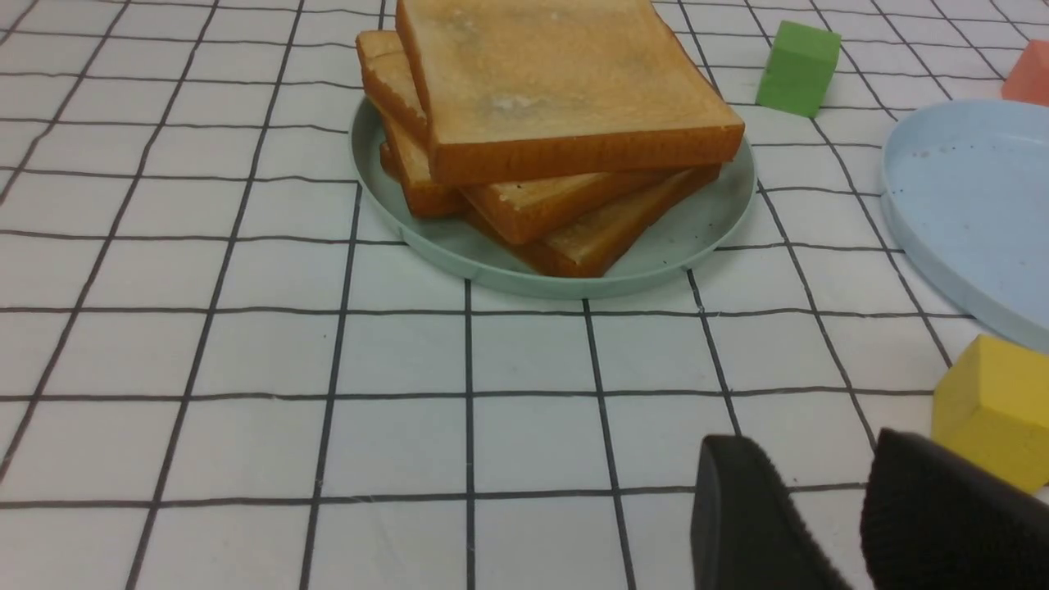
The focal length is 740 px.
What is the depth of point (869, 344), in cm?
30.1
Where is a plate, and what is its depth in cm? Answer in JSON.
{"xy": [693, 228], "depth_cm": 33.5}
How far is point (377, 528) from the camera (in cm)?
22.9
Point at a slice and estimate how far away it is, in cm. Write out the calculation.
Position in the image: (562, 87)
Edges: (418, 92), (715, 92)
Size in the image = 715 − 418 = 297 px
Actual size ≈ 12.1 cm
Distance = focal length × actual size / size in the image = 740 × 12.1 / 297 = 30.1 cm
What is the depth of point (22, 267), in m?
0.285
